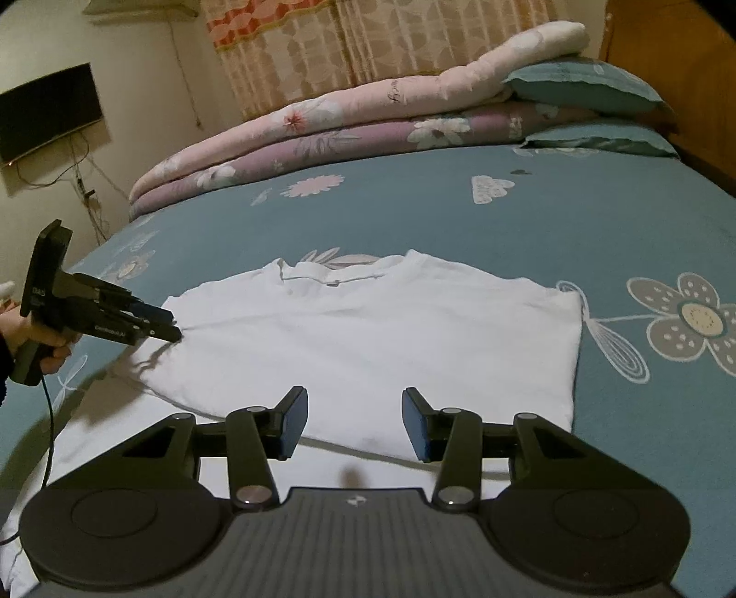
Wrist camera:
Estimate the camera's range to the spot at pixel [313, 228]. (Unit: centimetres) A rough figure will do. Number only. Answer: 51
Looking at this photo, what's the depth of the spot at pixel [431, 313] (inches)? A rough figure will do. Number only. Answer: 11
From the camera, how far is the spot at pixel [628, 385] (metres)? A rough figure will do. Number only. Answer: 0.17
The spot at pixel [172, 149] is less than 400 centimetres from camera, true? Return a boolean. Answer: True
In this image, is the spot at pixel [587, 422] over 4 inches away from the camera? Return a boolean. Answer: True
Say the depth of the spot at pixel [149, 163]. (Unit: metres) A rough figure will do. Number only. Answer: 1.81
